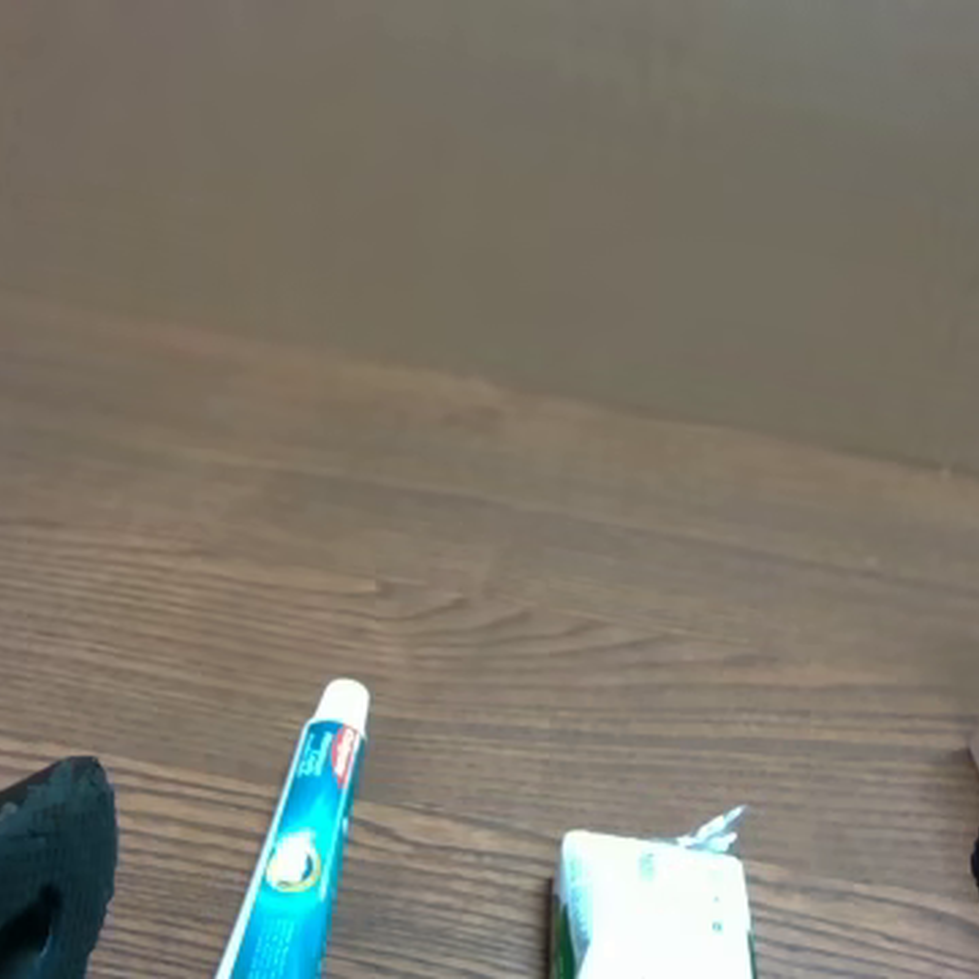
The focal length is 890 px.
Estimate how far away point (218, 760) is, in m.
0.301
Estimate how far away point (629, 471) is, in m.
0.541
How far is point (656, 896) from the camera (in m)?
0.253
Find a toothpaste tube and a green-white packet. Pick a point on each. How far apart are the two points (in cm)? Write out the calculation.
Toothpaste tube: at (286, 915), depth: about 24.1 cm
Green-white packet: at (648, 920), depth: about 24.5 cm
Gap in the image plane: about 10.0 cm
Depth gap = 24.5 - 24.1 = 0.4 cm
Distance = sqrt(gap in the image plane^2 + depth gap^2) = sqrt(10.0^2 + 0.4^2) = 10.0 cm
